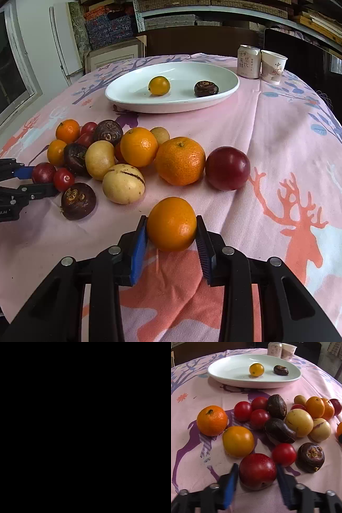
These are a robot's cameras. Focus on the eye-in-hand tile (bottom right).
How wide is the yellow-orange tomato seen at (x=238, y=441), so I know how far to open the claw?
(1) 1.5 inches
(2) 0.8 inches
(1) 1.5 inches

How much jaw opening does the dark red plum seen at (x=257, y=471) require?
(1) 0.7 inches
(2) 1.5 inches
(2) 1.5 inches

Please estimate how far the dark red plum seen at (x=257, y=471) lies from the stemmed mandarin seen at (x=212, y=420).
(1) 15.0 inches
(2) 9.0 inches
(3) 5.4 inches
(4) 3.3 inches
(4) 3.3 inches

